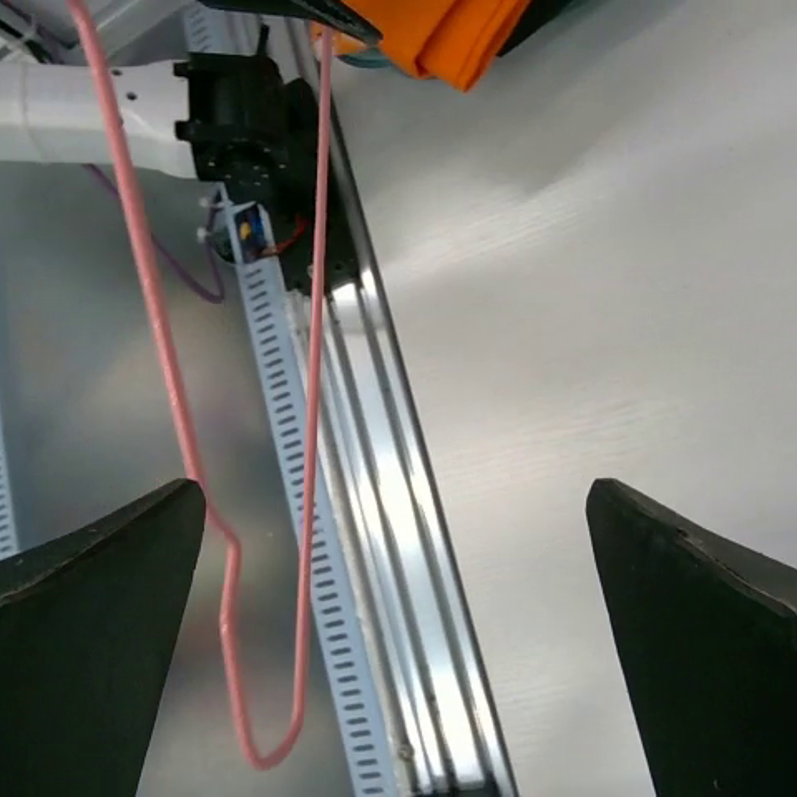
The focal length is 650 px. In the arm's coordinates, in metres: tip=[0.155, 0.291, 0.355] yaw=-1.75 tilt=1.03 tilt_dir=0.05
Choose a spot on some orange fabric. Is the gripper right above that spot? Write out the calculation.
Orange fabric: at (449, 40)
Spot straight below the gripper: (568, 484)
Gap right in the image ≈ -0.053 m
Gap up in the image ≈ 0.281 m
Image right, in the arm's axes = (cos(yaw), sin(yaw)) = (cos(-1.75), sin(-1.75)) = (-0.178, -0.984)
Image up, in the arm's axes = (-sin(yaw), cos(yaw)) = (0.984, -0.178)
Move = gap right × image right + gap up × image up = -0.053 × (-0.178, -0.984) + 0.281 × (0.984, -0.178) = (0.286, 0.002) m
Target = tip + move = (0.155, 0.291) + (0.286, 0.002) = (0.441, 0.293) m
Distance to move = √(0.286² + 0.002²) = 0.286 m
Lined up (within 0.02 m)? 0.286 ≥ 0.02, so no
